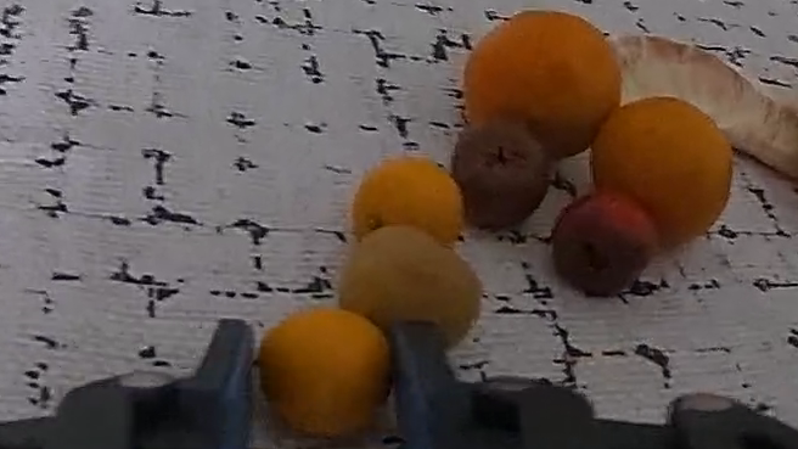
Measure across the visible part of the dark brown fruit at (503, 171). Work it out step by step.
True size ≈ 2.5 cm
Endpoints: (488, 123), (520, 223)
Size in the image = √((520 − 488)² + (223 − 123)²) = 105 px
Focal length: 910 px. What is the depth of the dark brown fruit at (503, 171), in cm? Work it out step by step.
Depth = focal length × true size ÷ size in the image = 910 × 2.5 ÷ 105 = 21.7 cm
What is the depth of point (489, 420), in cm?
10.4
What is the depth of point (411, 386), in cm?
12.1
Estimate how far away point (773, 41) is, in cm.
34.5
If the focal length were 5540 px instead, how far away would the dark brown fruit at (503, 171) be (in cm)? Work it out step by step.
Depth = focal length × true size ÷ size in the image = 5540 × 2.5 ÷ 105 = 131.9 cm
